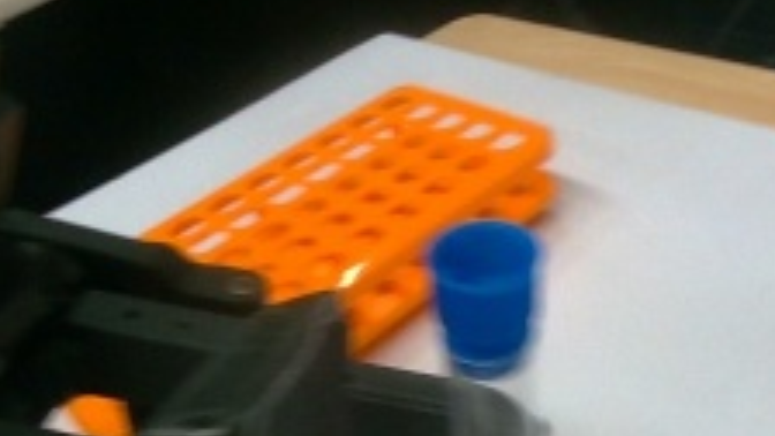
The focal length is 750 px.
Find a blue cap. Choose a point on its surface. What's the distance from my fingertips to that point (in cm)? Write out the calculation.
Where the fingertips would meet: at (562, 347), depth: about 11.2 cm
Blue cap: at (486, 250), depth: about 10.5 cm
Ahead = object depth - fingertip depth = 10.5 - 11.2 = -0.7 cm
Right of the fingertips: about -1.1 cm
Down from the fingertips: about -1.4 cm
Straight-line distance = sqrt(ahead^2 + right^2 + down^2) = sqrt((-0.7)^2 + (-1.1)^2 + (-1.4)^2) = 1.9 cm
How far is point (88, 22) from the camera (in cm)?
94.4
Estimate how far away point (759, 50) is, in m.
1.57
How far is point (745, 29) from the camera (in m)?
1.53
